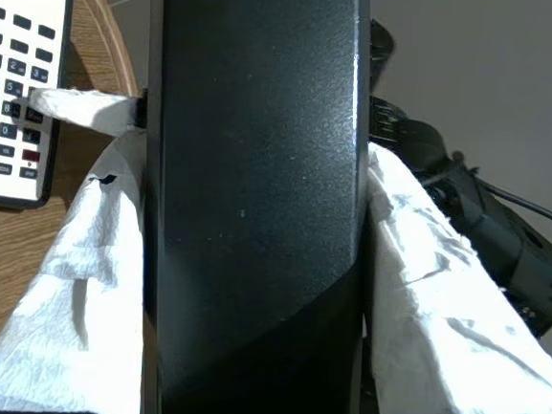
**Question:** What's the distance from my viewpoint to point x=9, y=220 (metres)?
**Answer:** 0.462 metres

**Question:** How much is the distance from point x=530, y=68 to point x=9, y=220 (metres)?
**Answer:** 0.658 metres

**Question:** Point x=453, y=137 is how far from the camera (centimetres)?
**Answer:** 87.0 centimetres

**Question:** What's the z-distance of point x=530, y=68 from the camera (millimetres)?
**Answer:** 818 millimetres

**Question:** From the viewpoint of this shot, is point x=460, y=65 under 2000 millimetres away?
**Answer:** yep

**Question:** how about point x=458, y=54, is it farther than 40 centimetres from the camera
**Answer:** yep

